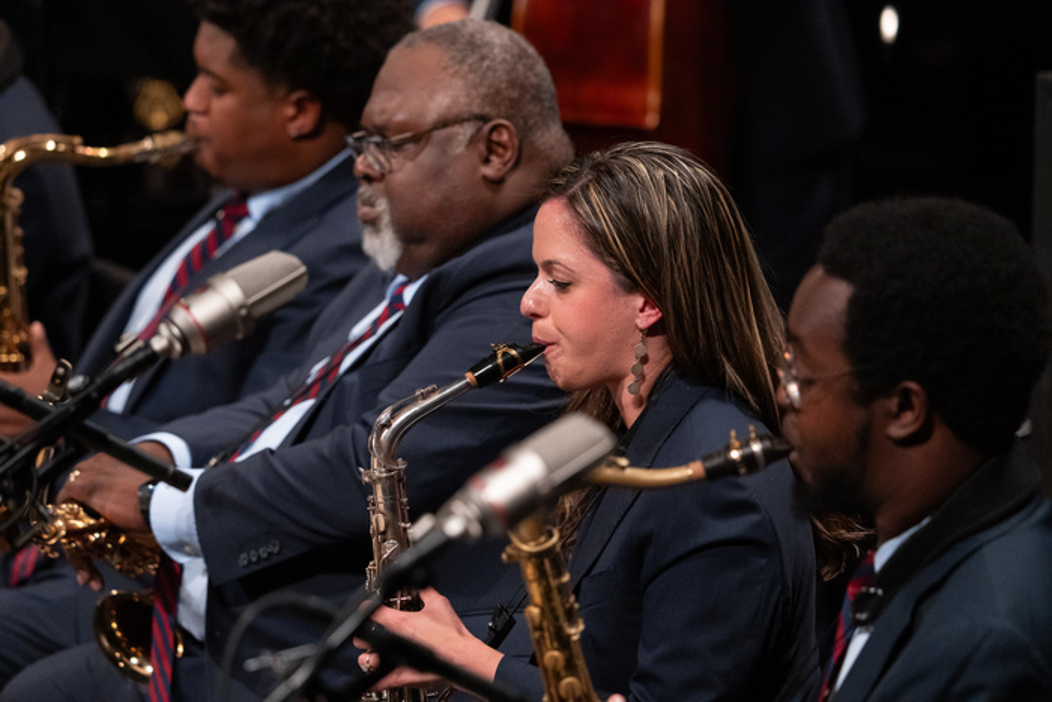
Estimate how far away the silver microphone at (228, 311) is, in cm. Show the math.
Opposite edges: (159, 355), (296, 255)
True size parallel to the image plane ~ 14.5 cm
Apparent size = sqrt((296 - 159)**2 + (355 - 255)**2) = 170 px
Focal length ~ 9560 px
Distance from the camera = focal length * true size / apparent size = 9560 * 14.5 / 170 = 815.4 cm
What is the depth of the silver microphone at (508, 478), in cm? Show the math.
Opposite edges: (419, 542), (582, 414)
True size parallel to the image plane ~ 16.7 cm
Apparent size = sqrt((582 - 419)**2 + (542 - 414)**2) = 207 px
Distance from the camera = focal length * true size / apparent size = 9560 * 16.7 / 207 = 771.3 cm
